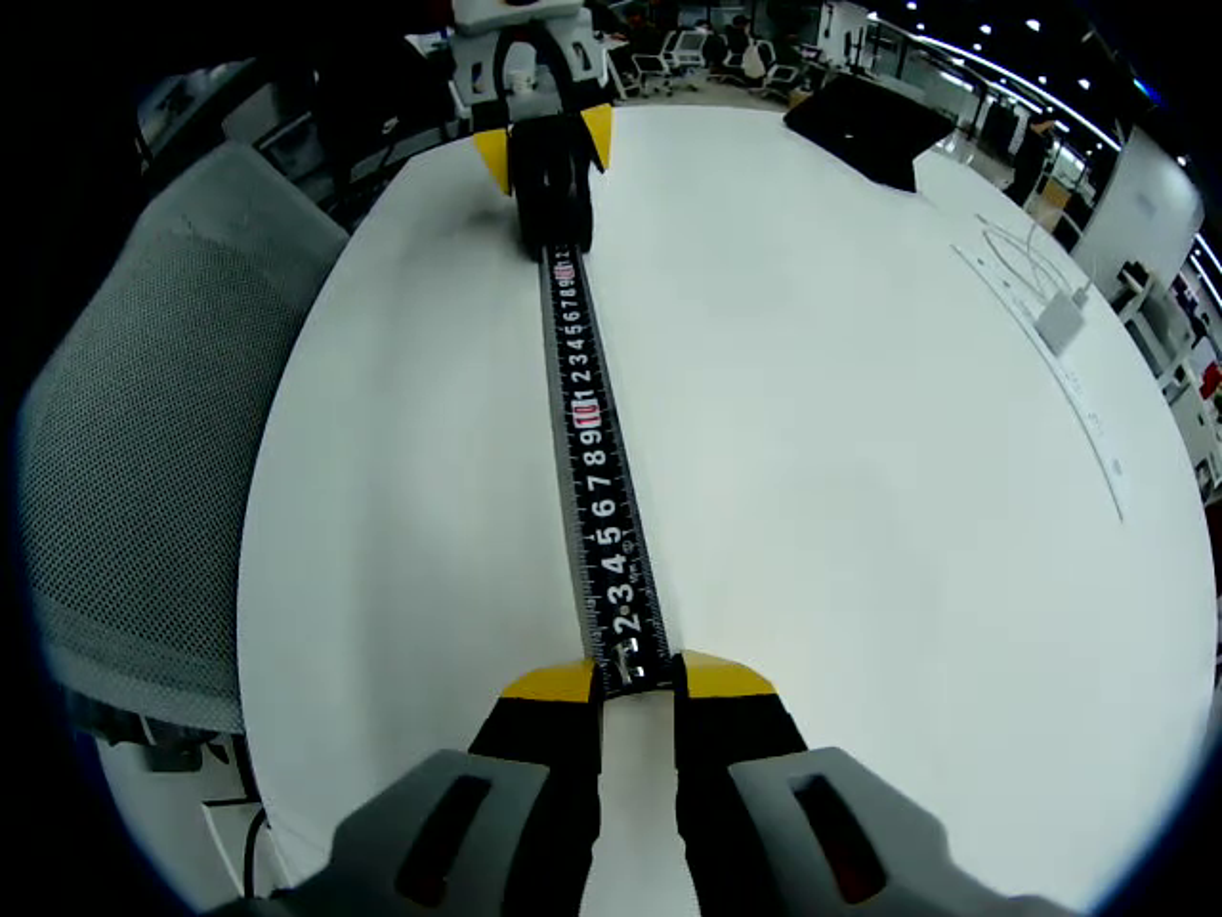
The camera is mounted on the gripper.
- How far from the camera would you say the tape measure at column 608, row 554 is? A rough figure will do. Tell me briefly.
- I'd say 5 inches.
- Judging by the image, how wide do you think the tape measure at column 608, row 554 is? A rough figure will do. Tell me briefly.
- 1 inch wide.
